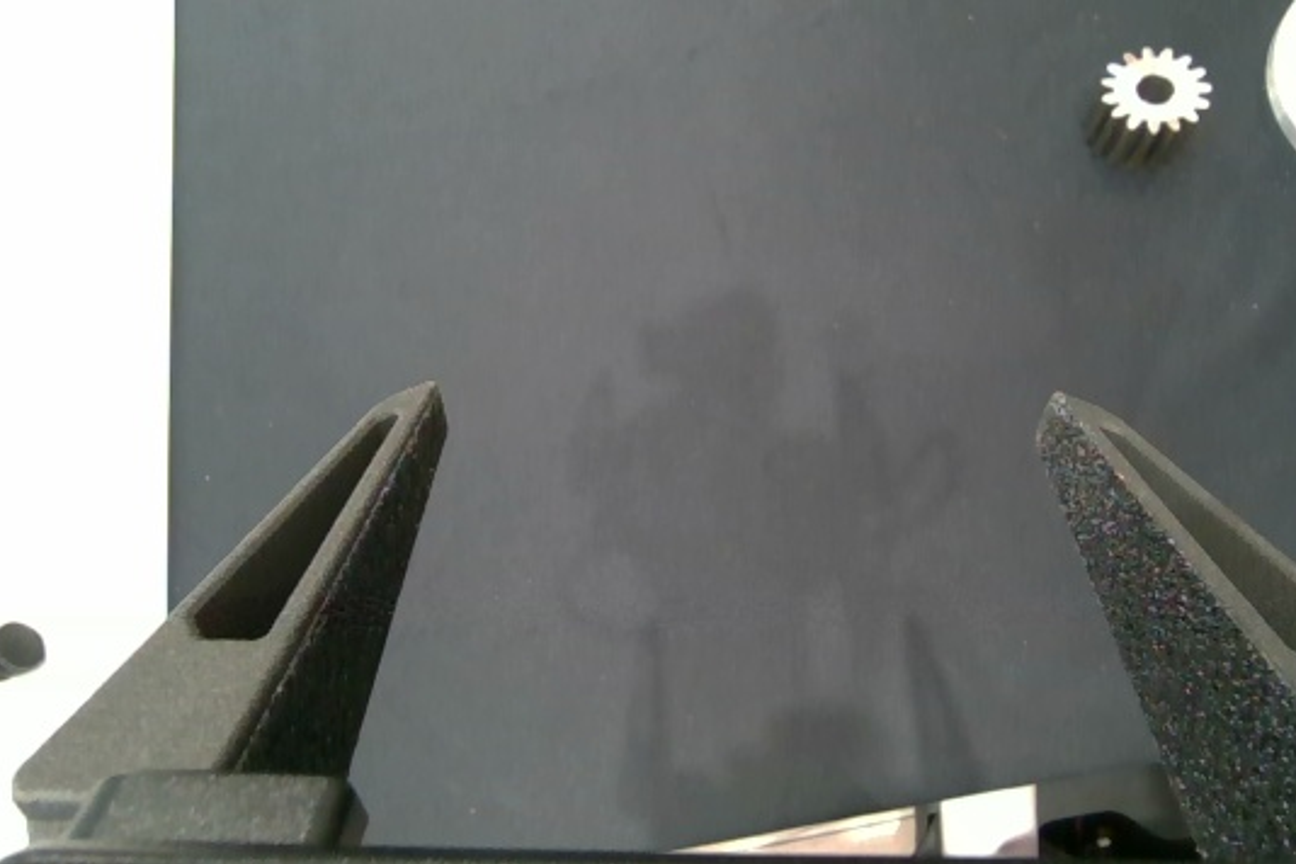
Prompt: To pick up the gear, how wide is it across?
A: 3.9 cm B: 7.5 cm
Response: A

Prompt: depth from camera for the gear
A: 32.0 cm B: 51.8 cm C: 12.2 cm D: 19.8 cm
Response: A

